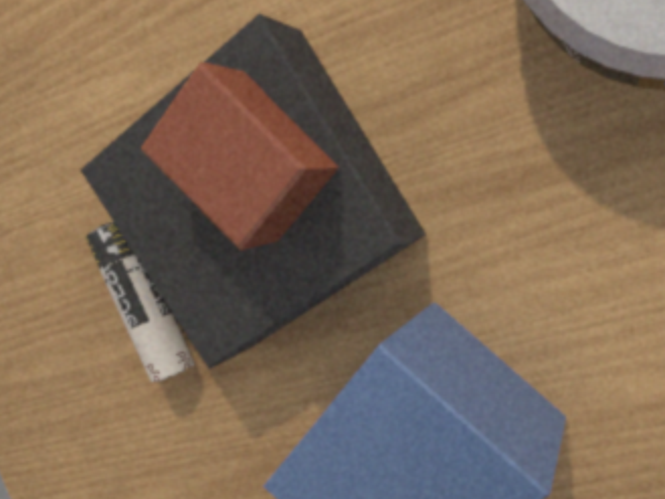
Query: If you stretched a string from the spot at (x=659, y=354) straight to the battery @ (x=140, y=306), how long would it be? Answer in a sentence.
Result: They're about 16 cm apart.
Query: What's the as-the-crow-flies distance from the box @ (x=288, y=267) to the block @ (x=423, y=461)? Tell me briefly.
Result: Close to 6 cm.
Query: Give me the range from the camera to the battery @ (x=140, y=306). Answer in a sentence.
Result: It's 22 cm away.
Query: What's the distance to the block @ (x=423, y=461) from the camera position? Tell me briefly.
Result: Roughly 15 cm from the viewpoint.
